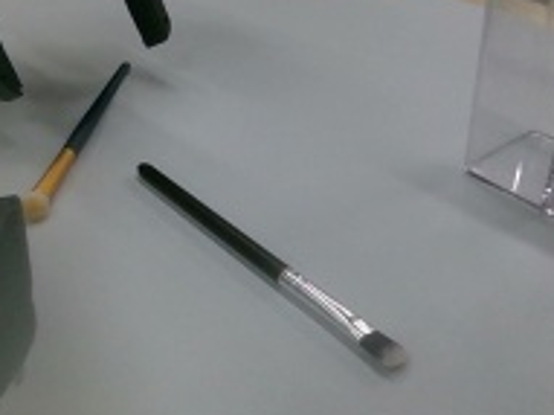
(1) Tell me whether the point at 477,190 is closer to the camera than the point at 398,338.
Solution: no
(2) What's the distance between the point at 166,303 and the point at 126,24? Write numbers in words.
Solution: twenty-nine centimetres
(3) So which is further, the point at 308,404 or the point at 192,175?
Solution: the point at 192,175
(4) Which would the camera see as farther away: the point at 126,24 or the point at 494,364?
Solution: the point at 126,24
